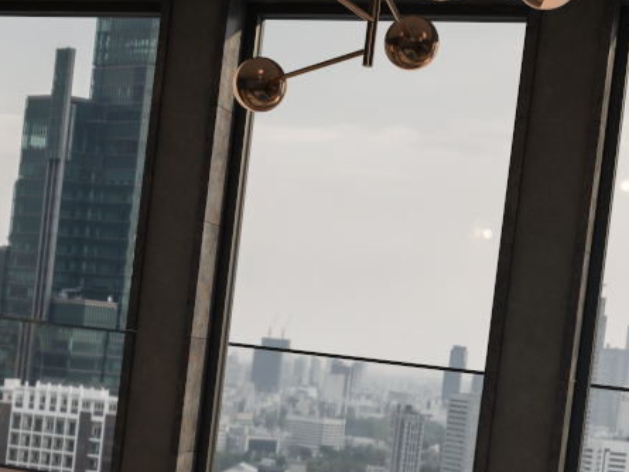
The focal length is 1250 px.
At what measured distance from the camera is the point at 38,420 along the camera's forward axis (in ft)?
22.8

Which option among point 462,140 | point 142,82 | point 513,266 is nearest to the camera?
point 513,266

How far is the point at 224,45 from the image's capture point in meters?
6.53

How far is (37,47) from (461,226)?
2691 mm

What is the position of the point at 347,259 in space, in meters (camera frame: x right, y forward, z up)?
(0.17, 6.49, -0.12)

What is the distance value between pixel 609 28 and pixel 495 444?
6.48ft

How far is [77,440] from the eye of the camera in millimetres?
6854

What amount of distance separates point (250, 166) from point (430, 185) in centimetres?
98

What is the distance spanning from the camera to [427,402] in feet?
20.6

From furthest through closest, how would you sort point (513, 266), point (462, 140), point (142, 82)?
point (142, 82) > point (462, 140) > point (513, 266)

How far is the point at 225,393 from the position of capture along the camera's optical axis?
6.61 meters

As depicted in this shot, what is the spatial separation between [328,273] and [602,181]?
143 centimetres

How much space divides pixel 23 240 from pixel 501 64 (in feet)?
9.26

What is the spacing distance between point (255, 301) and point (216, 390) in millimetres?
518

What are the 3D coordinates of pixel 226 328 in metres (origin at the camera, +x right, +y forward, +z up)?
(-0.47, 6.66, -0.50)

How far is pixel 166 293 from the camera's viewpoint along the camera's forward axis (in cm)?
650

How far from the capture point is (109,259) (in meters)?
6.93

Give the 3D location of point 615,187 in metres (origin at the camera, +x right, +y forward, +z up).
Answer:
(1.43, 6.12, 0.22)

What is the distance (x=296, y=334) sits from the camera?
6.53 m

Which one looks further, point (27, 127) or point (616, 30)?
point (27, 127)

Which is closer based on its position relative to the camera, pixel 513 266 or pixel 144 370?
pixel 513 266

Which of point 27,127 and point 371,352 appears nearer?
point 371,352

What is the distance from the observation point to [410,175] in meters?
6.44
